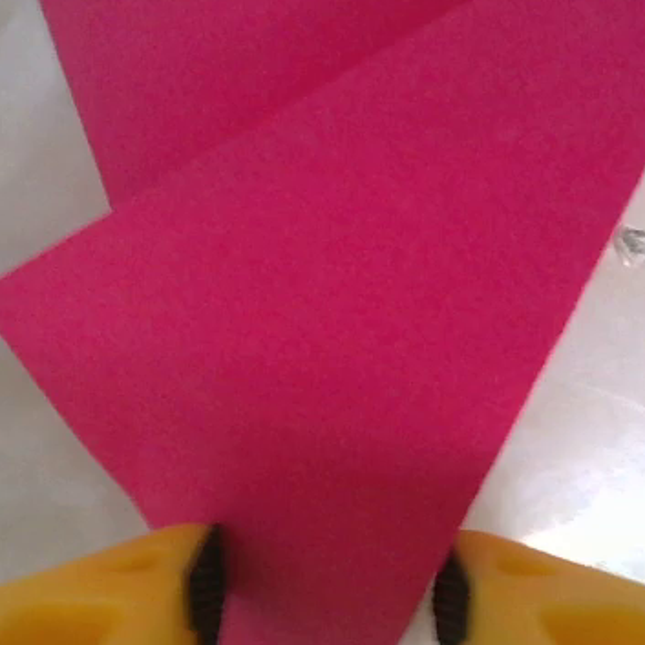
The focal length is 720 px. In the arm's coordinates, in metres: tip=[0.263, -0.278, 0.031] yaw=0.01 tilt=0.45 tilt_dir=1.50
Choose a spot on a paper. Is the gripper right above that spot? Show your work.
Paper: pixel (296, 340)
Going straight down, the gripper lands at: (330, 562)
Gap right in the image ≈ -0.004 m
Gap up in the image ≈ 0.030 m
Image right, in the arm's axes = (cos(yaw), sin(yaw)) = (cos(0.01), sin(0.01)) = (1.000, 0.010)
Image up, in the arm's axes = (-sin(yaw), cos(yaw)) = (-0.010, 1.000)
Move = gap right × image right + gap up × image up = -0.004 × (1.000, 0.010) + 0.030 × (-0.010, 1.000) = (-0.004, 0.030) m
New position = tip + move = (0.263, -0.278) + (-0.004, 0.030) = (0.259, -0.248) m
Distance to move = √((-0.004)² + 0.030²) = 0.030 m
Lined up (within 0.02 m)? 0.030 ≥ 0.02, so no
